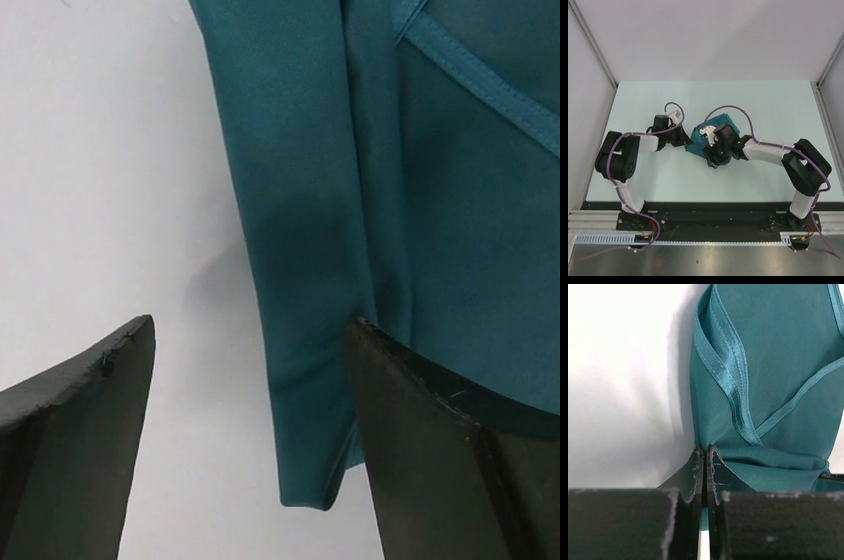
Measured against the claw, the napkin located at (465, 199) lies right.
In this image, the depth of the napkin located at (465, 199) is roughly 15.5 centimetres.
